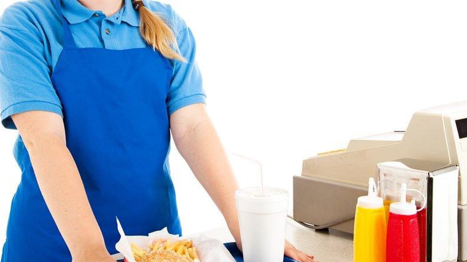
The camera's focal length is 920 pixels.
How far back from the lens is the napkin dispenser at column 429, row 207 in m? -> 1.70
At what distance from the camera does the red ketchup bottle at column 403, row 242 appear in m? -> 1.68
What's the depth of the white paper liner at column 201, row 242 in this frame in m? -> 1.70
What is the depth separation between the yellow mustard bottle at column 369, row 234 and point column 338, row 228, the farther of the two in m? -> 0.29
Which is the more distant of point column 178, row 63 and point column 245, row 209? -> point column 178, row 63
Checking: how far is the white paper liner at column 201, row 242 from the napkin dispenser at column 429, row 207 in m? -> 0.43
